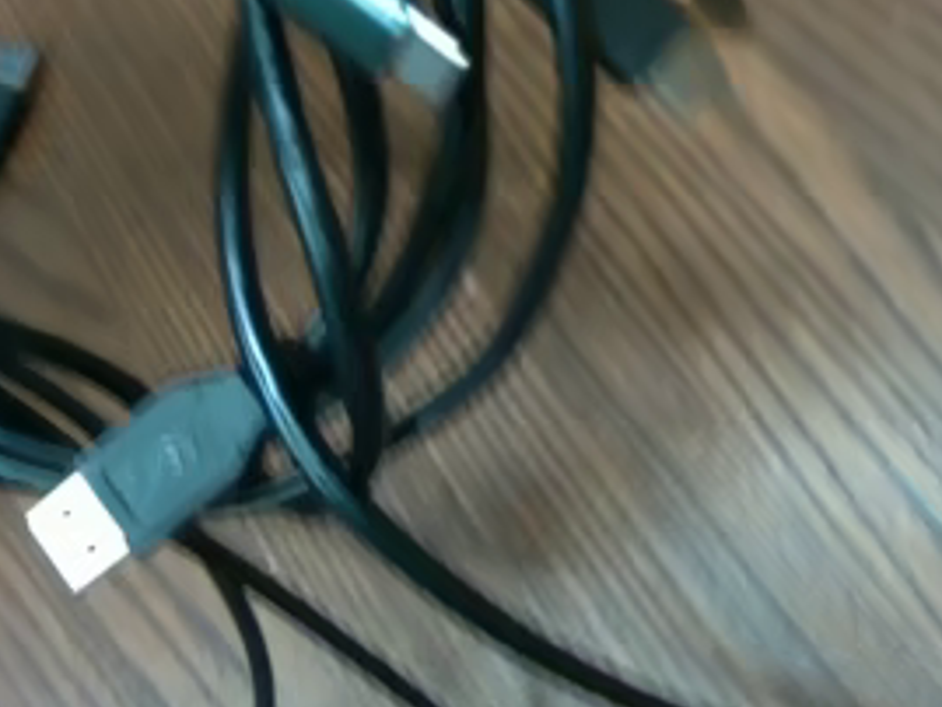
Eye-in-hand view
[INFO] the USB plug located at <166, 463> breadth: 1.6 centimeters
